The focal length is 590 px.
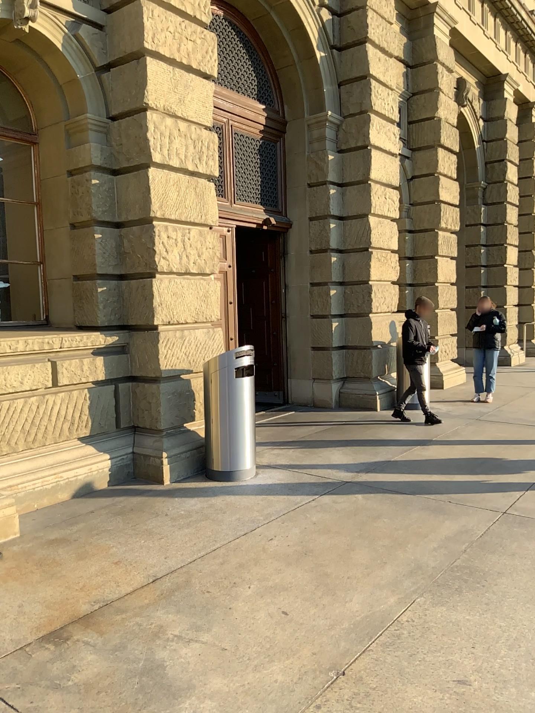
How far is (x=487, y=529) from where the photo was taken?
4176 millimetres

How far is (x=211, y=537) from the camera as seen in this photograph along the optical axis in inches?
165

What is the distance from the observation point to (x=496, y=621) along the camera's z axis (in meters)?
3.03

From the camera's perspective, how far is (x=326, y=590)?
338 cm

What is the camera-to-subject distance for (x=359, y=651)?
9.15ft

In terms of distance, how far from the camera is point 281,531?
427 cm

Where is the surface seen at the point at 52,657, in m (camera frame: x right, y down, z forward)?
(-1.01, 1.47, 2.81)

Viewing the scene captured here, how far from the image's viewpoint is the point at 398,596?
3.30m

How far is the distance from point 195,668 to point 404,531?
6.55ft

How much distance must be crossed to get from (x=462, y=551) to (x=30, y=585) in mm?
2705

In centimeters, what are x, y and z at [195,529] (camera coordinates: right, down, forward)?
(-53, 133, 437)

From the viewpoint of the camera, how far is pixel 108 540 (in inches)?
164

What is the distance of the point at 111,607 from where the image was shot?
3.24 m

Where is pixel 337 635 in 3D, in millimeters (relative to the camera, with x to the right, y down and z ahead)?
(350, 1416, 2924)
